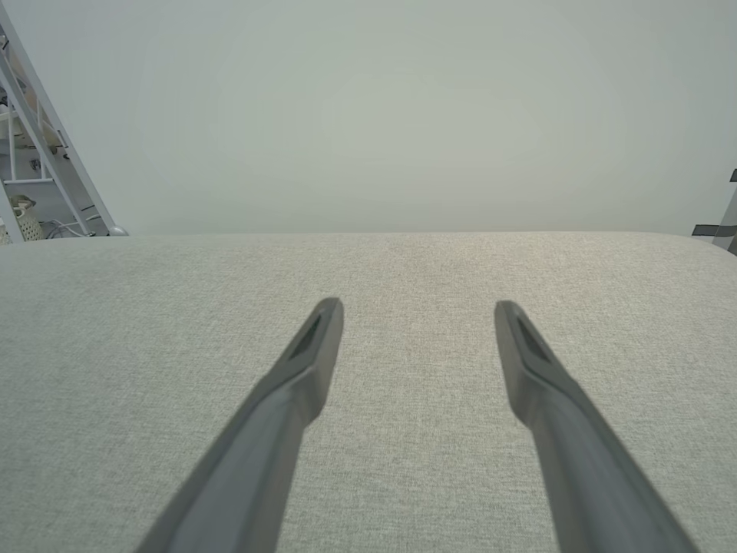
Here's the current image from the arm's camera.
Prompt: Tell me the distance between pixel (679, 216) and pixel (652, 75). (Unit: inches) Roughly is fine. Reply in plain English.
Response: In the real scene, pixel (679, 216) and pixel (652, 75) are separated by 9 inches, point to point.

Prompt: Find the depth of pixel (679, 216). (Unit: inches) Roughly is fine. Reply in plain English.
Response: Pixel (679, 216) is at a depth of 21 inches.

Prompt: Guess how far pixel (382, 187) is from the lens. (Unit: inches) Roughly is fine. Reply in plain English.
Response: The distance from the camera to pixel (382, 187) comes out to 25 inches.

